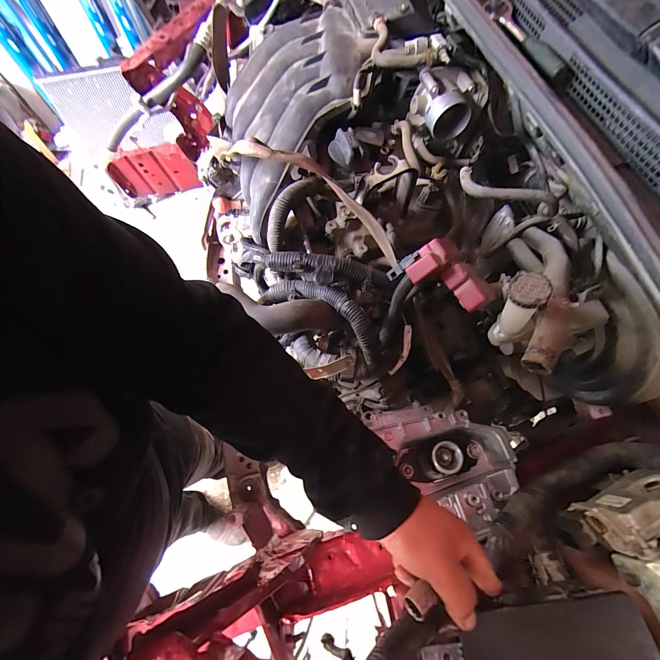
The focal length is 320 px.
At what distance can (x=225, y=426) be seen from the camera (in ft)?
1.087

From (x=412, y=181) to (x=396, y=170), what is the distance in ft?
0.090

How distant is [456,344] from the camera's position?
617mm

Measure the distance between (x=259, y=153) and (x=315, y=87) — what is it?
0.614ft

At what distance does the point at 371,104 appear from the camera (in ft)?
1.626

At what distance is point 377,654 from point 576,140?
1.620ft

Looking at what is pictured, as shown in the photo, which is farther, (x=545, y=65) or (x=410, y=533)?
(x=545, y=65)

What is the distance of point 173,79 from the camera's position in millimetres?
633

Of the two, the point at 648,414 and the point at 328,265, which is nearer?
the point at 328,265

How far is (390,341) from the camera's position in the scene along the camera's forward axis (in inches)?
19.62

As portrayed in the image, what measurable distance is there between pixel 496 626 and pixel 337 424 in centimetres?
24.9

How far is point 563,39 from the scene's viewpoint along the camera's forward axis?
0.334 m

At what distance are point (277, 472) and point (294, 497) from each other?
114 millimetres

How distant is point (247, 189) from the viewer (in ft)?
1.699

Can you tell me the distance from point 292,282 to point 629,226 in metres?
0.371

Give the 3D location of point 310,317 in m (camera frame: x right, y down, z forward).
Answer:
(-0.027, -0.018, 0.455)

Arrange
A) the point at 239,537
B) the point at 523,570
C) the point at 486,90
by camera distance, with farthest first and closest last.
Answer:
the point at 239,537 → the point at 486,90 → the point at 523,570

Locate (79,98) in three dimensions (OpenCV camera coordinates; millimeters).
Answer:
(-1181, -1088, 1521)

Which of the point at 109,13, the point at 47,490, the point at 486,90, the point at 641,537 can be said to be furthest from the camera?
the point at 109,13

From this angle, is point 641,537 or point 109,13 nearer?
point 641,537

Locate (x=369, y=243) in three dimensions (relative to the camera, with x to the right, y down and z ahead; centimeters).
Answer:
(6.0, -13.3, 49.7)

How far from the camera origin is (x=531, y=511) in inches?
16.68

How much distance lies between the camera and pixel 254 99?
0.510 m
